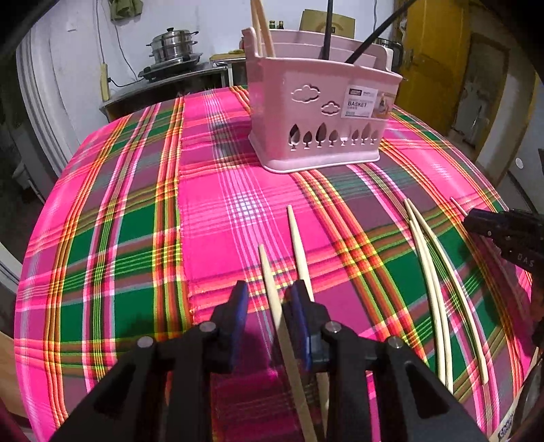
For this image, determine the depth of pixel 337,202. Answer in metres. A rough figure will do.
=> Estimated at 0.17 m.
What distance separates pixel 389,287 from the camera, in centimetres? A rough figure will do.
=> Estimated at 12 cm.
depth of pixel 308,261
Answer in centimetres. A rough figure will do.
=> About 14 cm.
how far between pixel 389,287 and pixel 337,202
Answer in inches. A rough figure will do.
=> I get 3 in.
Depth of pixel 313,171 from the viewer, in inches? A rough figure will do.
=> Roughly 8 in.
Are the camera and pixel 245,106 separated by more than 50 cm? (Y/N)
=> N
